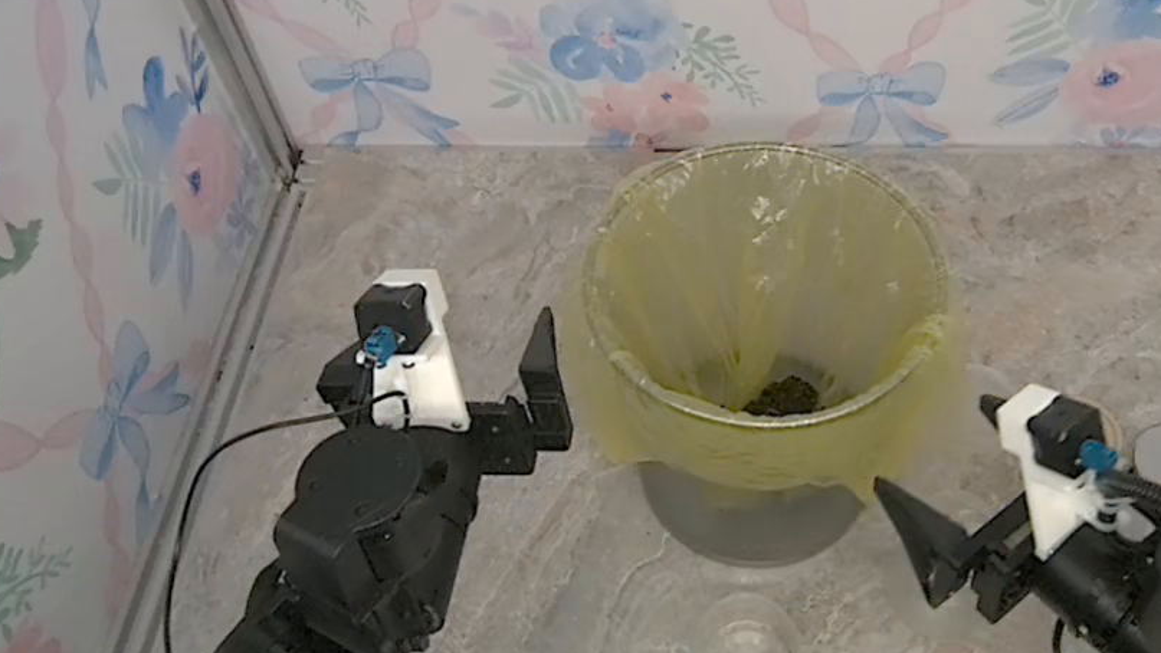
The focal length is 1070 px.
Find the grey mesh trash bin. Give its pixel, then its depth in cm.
(751, 525), 95.1 cm
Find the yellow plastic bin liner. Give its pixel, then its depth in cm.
(804, 291), 89.6 cm
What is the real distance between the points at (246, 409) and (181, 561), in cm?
52.0
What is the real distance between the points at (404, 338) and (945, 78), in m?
0.804
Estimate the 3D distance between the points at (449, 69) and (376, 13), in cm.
9.5
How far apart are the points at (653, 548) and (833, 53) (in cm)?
56.3
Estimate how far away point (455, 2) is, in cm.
111.8
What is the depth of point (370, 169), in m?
1.228
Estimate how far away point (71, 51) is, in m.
0.891
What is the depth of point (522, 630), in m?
0.890
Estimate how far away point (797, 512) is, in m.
0.953
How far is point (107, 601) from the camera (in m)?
0.948
